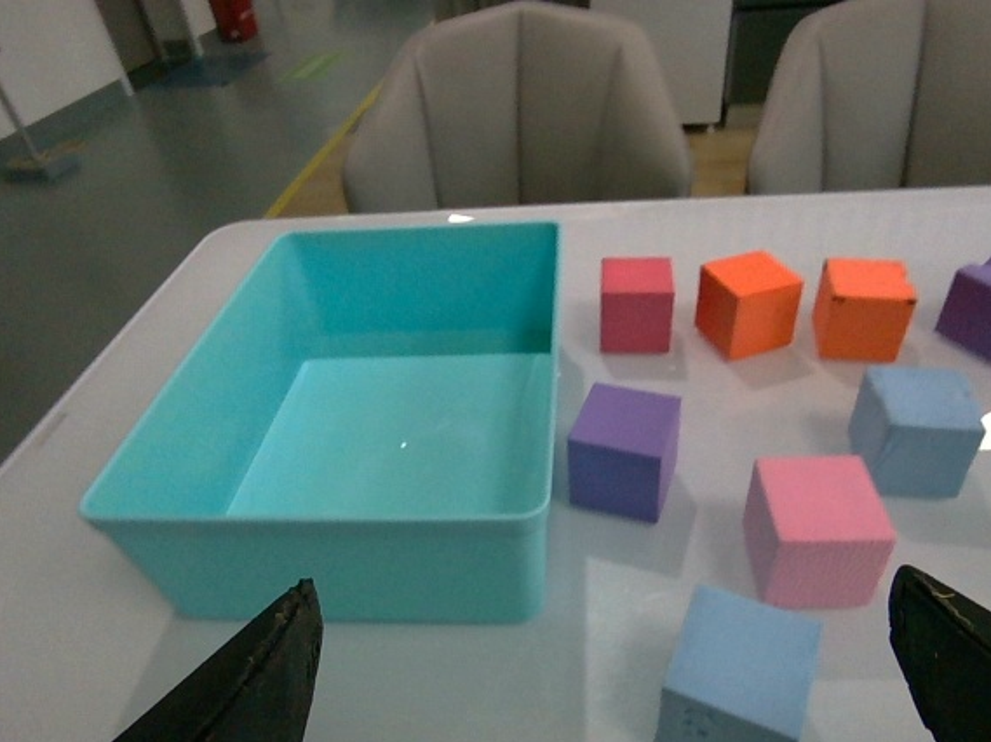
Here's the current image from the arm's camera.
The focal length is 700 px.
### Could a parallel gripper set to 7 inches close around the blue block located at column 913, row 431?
yes

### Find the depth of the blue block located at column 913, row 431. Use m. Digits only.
0.409

